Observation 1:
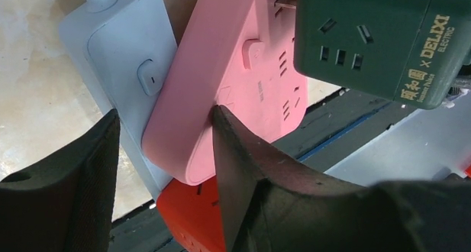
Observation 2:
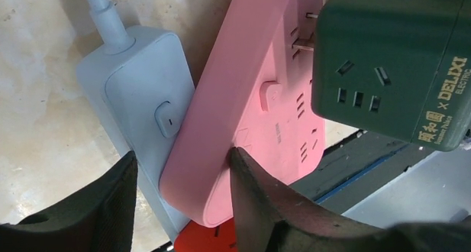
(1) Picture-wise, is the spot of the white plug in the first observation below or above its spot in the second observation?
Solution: above
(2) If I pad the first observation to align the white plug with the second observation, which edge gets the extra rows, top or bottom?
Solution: top
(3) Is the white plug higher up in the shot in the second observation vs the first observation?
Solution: no
